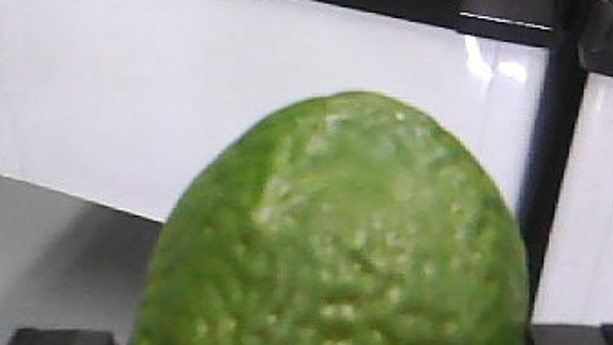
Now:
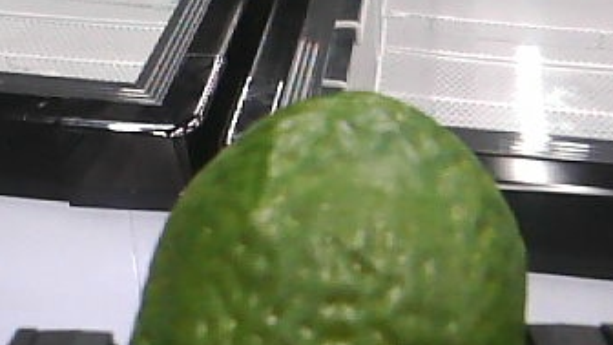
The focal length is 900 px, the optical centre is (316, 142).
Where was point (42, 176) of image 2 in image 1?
[437, 8]
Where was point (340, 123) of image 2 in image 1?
moved
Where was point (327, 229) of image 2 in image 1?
moved
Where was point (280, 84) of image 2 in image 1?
out of view
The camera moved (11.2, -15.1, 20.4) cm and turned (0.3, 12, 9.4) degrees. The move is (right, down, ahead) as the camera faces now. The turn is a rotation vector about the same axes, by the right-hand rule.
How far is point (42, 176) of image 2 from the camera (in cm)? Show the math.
In image 1: (437, 8)
Lens distortion: small
Without the rotation = (437, 8) rotated by (-0.3, -12, -9.4) degrees = (225, 11)
Parallax in x = 225 - 42 = 183 px
Pixels from centre = 225 - 316 = -91 px
Depth = (focal length · move right - pixels from centre · move ahead) / parallax = (900 · 11.2 - (-91) · 20.4) / 183 = (10080 - (-1856.4)) / 183 = 11936.4 / 183 = 65.2 cm
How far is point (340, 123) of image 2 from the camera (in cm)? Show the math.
In image 1: it moved, so can't triangulate
Depth ≈ 11.5 cm
